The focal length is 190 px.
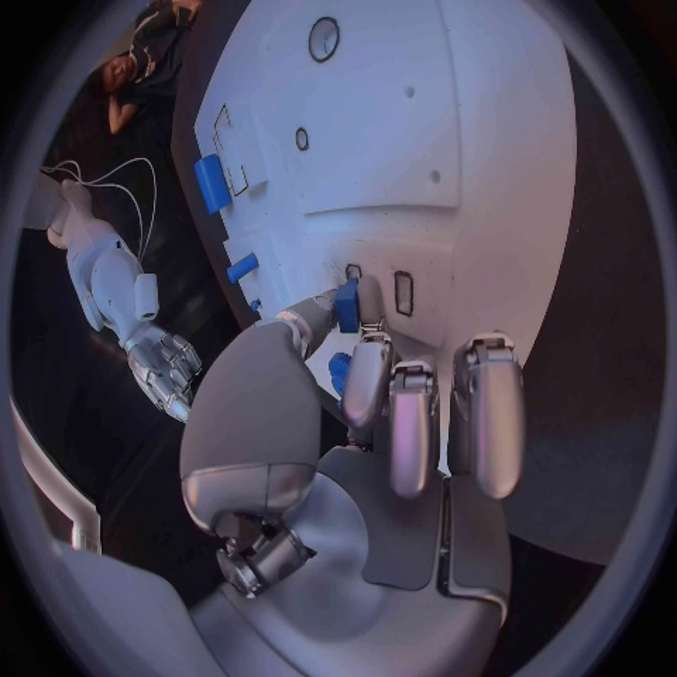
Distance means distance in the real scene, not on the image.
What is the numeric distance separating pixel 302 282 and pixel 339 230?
0.061m

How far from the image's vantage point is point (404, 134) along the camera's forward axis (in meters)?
0.072

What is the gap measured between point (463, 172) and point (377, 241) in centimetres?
5.9

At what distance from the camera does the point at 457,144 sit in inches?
2.39

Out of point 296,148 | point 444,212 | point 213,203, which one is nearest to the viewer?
point 444,212

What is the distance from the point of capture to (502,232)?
6.8 centimetres

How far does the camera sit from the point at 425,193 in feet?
0.268

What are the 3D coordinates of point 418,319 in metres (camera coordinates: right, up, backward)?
(0.049, 0.011, -0.120)

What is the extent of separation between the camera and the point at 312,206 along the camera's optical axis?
12.4 centimetres

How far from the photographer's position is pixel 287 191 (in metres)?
0.130

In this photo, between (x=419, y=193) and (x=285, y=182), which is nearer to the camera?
(x=419, y=193)

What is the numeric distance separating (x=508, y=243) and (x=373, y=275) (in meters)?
0.083

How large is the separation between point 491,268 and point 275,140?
0.529 feet

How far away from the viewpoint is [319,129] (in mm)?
91

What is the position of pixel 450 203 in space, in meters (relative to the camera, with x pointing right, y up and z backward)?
(0.053, 0.054, -0.077)

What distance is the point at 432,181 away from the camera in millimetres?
77

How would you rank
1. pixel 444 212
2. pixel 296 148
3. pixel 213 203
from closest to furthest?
1. pixel 444 212
2. pixel 296 148
3. pixel 213 203

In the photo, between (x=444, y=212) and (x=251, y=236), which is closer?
(x=444, y=212)

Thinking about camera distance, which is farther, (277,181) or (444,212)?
(277,181)

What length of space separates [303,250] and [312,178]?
0.049 metres

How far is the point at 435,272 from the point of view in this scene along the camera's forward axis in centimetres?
9.9

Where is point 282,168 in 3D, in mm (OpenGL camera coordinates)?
(-47, 106, -121)

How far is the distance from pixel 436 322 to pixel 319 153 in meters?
0.115
